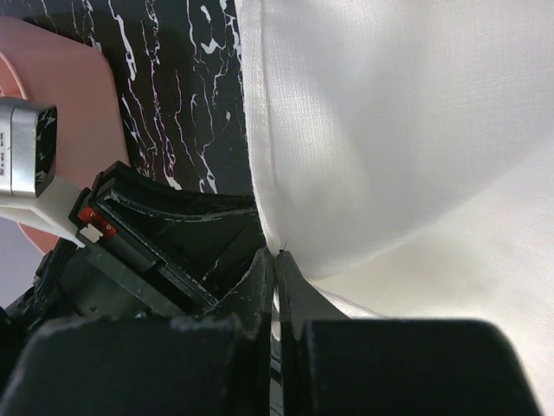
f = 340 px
Of point (84, 52) and point (132, 179), the one in front from the camera's view is point (132, 179).
The direct distance between point (84, 52) and point (106, 206) works out to 0.221 m.
Point (420, 178) appears at a camera distance of 0.173 m.
Measured from the camera, point (353, 295) is 0.227 m away.
Between point (106, 206) and point (188, 50), the lens is nearest to point (106, 206).
